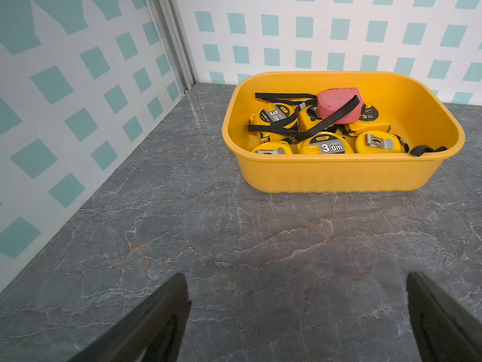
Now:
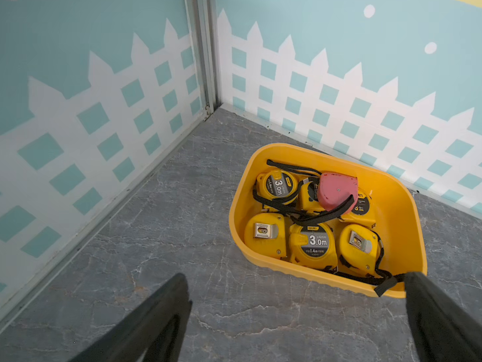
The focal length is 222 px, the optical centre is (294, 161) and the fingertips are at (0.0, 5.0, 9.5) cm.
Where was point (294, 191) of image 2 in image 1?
[293, 114]
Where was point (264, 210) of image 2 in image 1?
[265, 139]
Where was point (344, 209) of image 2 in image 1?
[351, 108]
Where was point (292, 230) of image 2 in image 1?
[299, 146]
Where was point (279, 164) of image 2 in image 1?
[269, 95]
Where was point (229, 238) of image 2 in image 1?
[233, 179]
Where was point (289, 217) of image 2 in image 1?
[294, 141]
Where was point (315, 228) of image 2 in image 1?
[325, 138]
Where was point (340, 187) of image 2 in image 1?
[341, 96]
